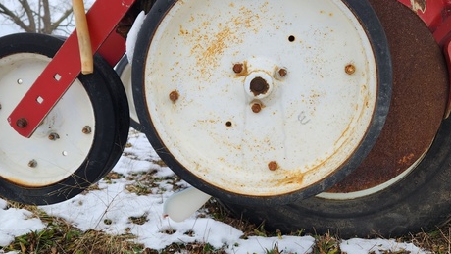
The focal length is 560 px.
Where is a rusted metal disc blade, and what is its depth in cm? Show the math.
Pixel: (405, 100)
Opposite edges: (387, 182), (417, 16)
Span in pixels = sqrt((417 - 387)^2 + (182 - 16)^2) = 169 px
Physical span: about 29.5 cm
Distance = focal length * physical span / span in pixels = 560 * 29.5 / 169 = 97.8 cm
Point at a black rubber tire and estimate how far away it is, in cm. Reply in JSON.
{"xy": [425, 180], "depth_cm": 109.0}
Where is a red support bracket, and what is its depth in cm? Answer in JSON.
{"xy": [99, 33], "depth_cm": 98.4}
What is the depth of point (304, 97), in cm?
89.3
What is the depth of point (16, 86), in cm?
107.7
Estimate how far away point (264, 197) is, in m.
0.894
